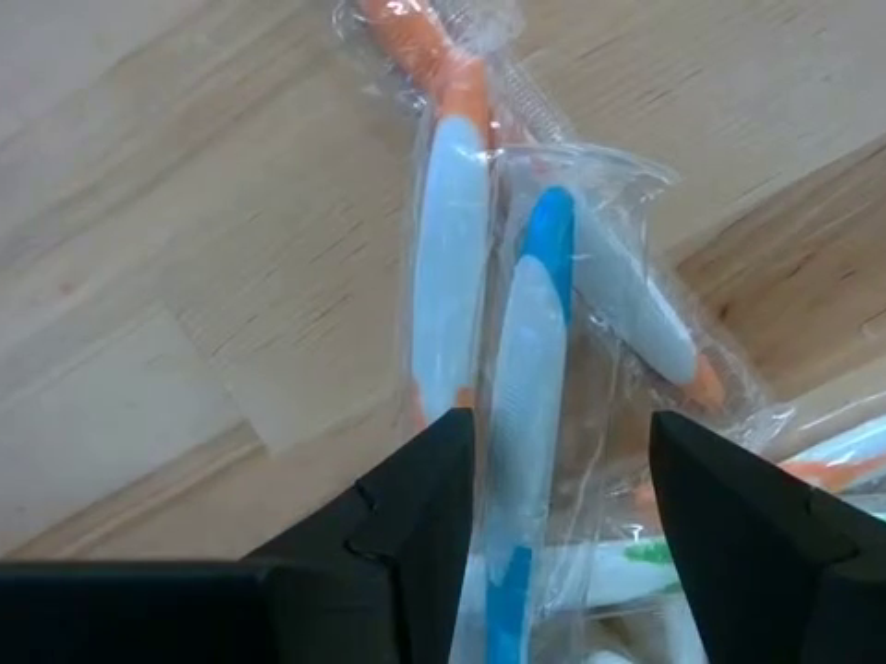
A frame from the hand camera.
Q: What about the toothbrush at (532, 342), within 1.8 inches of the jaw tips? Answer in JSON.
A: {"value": true}
